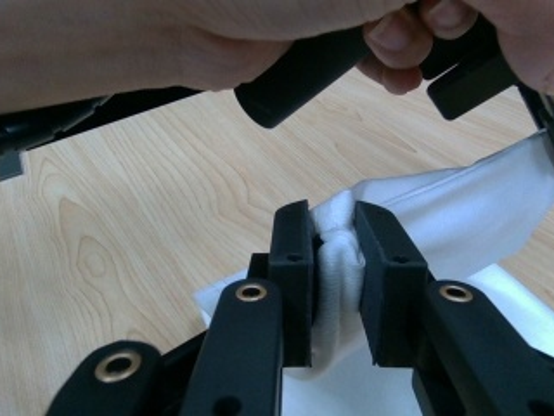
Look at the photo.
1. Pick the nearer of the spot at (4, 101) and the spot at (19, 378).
Going with the spot at (4, 101).
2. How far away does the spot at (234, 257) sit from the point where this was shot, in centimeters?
Roughly 26.7 centimetres.
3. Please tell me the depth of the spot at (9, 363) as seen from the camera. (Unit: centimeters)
The camera is 22.1 centimetres from the spot at (9, 363).
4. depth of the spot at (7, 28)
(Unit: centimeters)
Looks like 7.7 centimetres.
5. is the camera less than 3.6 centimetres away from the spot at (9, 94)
no
